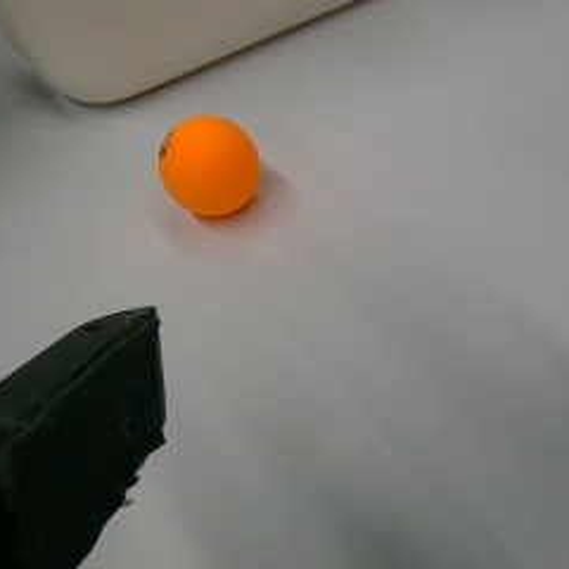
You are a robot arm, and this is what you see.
is the ball near (209, 164) over 20mm wide
Yep
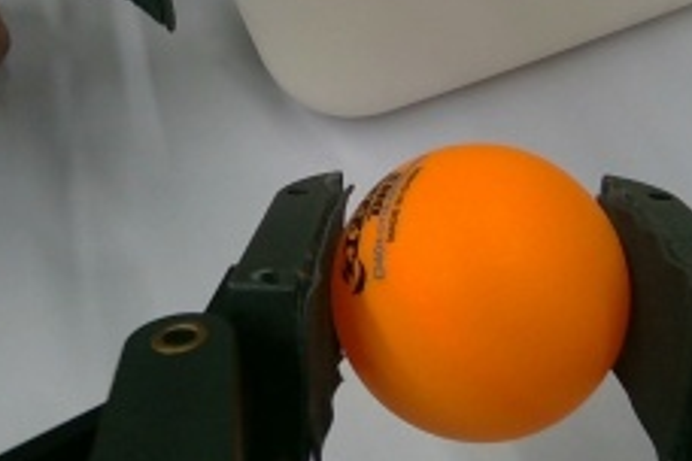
is the orange ball near (481, 283) over 13mm wide
Yep
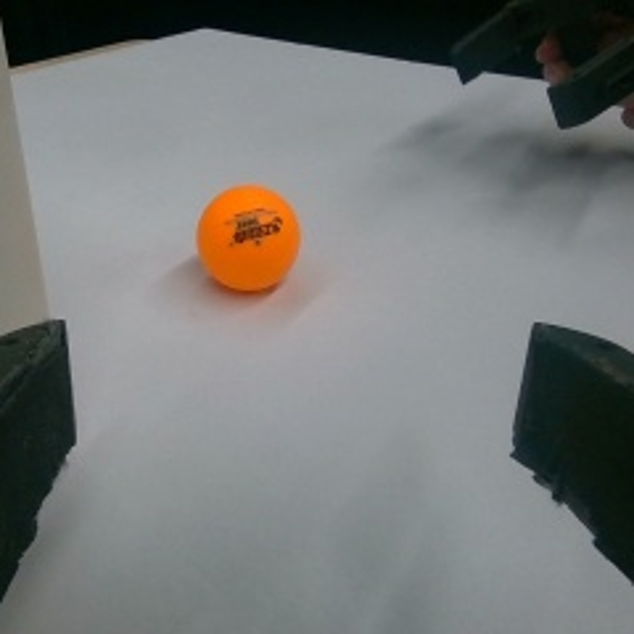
is the orange ping-pong ball near (246, 231) over 70mm wide
Nope
